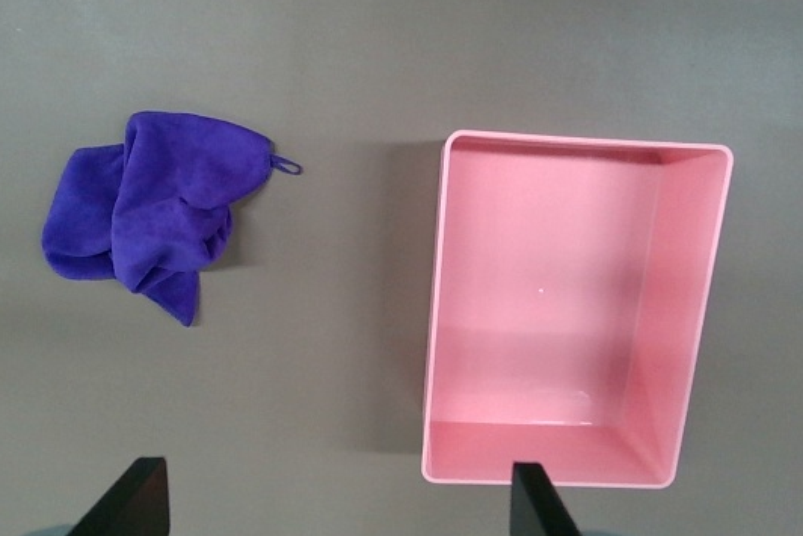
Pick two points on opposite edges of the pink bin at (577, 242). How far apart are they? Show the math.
Real span ≈ 25.0 cm
Opposite edges: (433, 303), (702, 322)
Span in pixels = √((702 − 433)² + (322 − 303)²) = 270 px
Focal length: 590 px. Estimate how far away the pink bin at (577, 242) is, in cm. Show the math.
Distance from the camera = focal length × real span / span in pixels = 590 × 25.0 / 270 = 54.6 cm
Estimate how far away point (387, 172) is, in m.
0.576
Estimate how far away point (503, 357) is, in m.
0.622
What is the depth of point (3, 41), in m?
0.538
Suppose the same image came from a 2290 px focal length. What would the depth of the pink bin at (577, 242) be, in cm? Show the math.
Distance from the camera = focal length × real span / span in pixels = 2290 × 25.0 / 270 = 212.0 cm
